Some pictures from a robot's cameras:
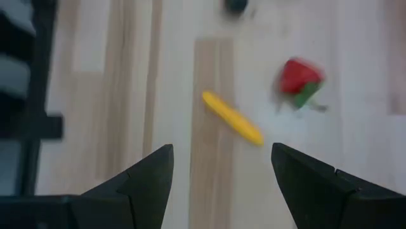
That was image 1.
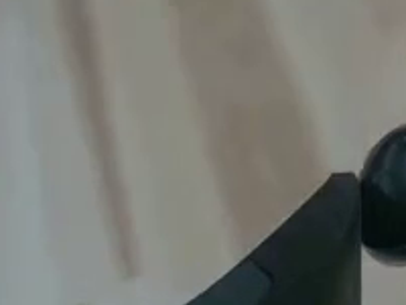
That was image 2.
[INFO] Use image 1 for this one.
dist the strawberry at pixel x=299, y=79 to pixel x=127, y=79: 6.0 inches.
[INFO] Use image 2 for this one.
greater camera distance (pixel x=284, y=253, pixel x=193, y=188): Pixel x=193, y=188.
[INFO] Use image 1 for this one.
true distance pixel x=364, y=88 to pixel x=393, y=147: 2.2 inches.
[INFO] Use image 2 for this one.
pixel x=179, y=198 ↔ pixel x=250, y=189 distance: 1.3 inches.
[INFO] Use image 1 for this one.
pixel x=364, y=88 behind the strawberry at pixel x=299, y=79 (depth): 1.0 inches.
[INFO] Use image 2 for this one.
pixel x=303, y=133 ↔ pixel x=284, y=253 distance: 8.2 inches.
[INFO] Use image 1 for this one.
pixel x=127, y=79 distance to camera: 7.8 inches.
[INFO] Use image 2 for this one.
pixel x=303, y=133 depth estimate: 11.1 inches.
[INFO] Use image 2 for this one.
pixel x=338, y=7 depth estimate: 11.6 inches.
